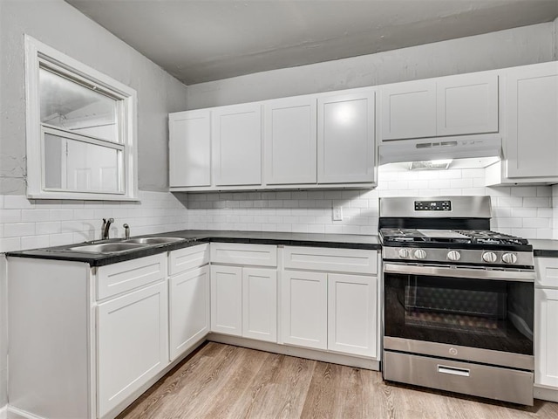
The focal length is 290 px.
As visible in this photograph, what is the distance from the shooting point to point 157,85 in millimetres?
2828

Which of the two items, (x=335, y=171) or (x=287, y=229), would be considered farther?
(x=287, y=229)

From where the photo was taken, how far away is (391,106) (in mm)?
2273

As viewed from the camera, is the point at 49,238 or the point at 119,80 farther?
the point at 119,80

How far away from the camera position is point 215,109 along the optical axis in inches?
110

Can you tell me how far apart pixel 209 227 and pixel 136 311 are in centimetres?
153

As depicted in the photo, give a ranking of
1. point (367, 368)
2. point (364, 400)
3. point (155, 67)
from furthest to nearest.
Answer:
point (155, 67) > point (367, 368) > point (364, 400)

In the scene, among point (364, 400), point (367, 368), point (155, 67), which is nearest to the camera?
point (364, 400)

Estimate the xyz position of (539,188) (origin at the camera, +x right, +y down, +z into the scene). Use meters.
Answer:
(2.02, -0.16, 2.24)

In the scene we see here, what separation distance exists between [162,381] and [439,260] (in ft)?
6.65

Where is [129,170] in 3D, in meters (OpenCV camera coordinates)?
(-1.30, -0.34, 2.51)

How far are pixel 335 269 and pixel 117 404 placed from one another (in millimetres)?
1561

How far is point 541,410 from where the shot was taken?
172cm

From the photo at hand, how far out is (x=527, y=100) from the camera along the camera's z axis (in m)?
2.02

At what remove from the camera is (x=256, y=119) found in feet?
8.66

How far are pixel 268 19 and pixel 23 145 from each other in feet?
6.05

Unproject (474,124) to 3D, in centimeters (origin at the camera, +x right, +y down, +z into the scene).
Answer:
(143, -62, 211)

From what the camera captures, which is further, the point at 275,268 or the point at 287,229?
the point at 287,229

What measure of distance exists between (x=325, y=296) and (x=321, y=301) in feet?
0.18

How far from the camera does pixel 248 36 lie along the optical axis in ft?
7.79

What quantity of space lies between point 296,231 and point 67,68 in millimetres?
2190

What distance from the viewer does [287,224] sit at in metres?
2.91

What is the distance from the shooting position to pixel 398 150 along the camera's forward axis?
7.22 feet
